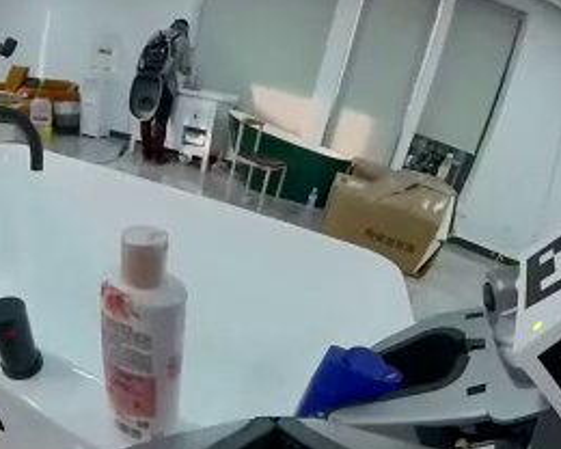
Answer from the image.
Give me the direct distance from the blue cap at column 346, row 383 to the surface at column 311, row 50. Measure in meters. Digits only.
3.79
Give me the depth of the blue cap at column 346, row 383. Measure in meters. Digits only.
0.18
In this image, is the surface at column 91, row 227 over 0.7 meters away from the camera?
Yes.
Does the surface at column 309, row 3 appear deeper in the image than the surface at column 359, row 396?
Yes.
